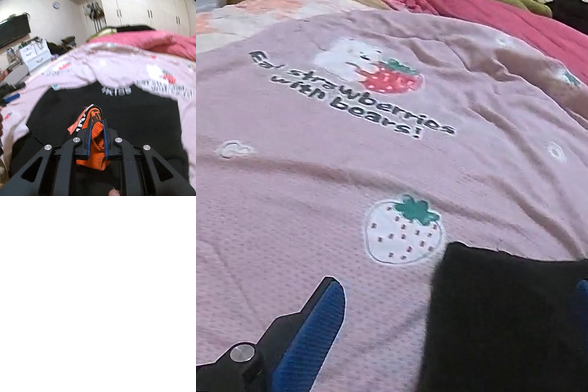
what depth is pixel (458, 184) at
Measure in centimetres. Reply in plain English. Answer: Seen from the camera, pixel (458, 184) lies at a depth of 32.7 centimetres.
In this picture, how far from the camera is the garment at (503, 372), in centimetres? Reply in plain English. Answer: The depth at the garment at (503, 372) is 18.5 centimetres.
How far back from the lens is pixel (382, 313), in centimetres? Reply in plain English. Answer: Measured from the camera, pixel (382, 313) is 20.9 centimetres away.
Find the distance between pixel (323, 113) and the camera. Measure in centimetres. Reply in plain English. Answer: In camera coordinates, pixel (323, 113) has a depth of 34.5 centimetres.
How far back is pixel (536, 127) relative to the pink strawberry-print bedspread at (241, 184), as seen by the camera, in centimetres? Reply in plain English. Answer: The range offset of pixel (536, 127) beyond the pink strawberry-print bedspread at (241, 184) is 21.9 centimetres.
